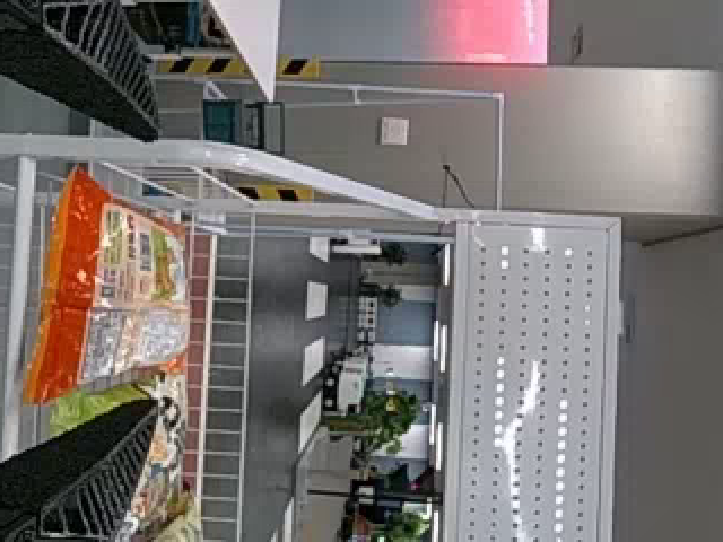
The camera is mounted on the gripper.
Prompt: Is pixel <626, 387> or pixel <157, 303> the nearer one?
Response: pixel <157, 303>

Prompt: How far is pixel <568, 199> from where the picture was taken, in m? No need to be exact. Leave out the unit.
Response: 2.2

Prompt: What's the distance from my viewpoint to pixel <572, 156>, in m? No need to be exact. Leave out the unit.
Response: 2.2

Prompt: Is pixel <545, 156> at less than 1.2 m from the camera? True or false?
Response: false

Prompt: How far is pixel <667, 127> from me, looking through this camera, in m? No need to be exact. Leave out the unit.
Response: 2.2

